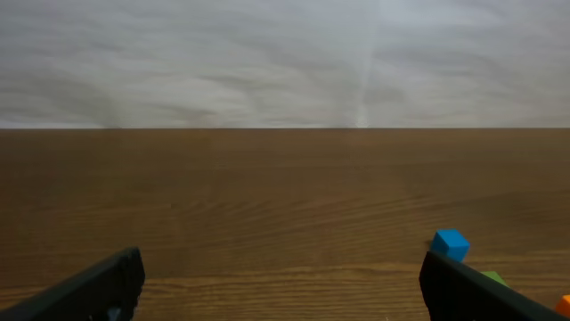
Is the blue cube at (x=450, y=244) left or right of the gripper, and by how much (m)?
right 0.179
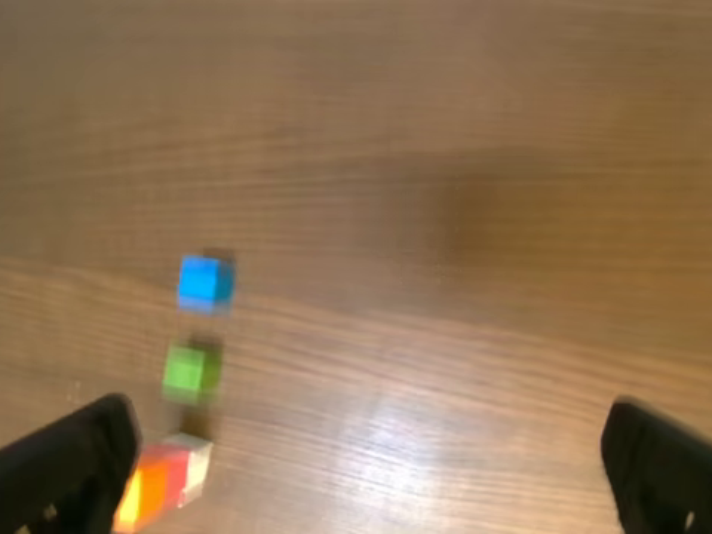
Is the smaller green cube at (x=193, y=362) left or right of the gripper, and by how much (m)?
left 0.124
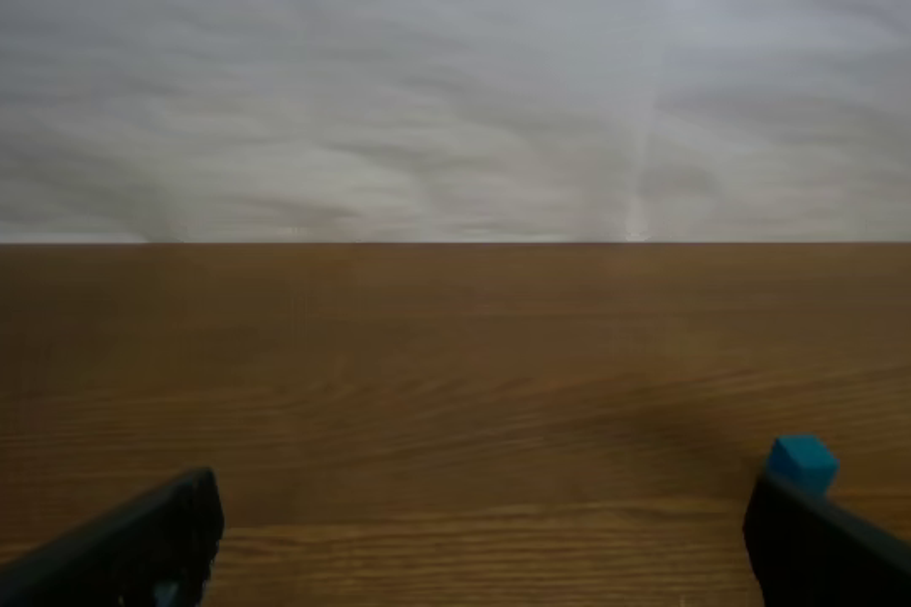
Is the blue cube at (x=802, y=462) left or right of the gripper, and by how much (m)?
right 0.179
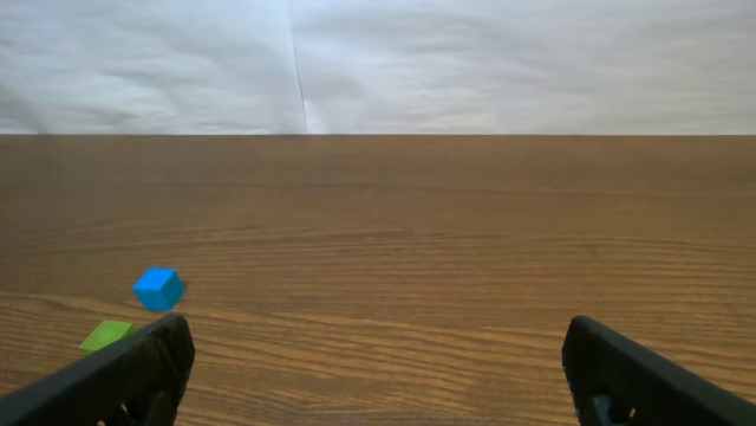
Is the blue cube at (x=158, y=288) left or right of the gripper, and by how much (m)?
left 0.191
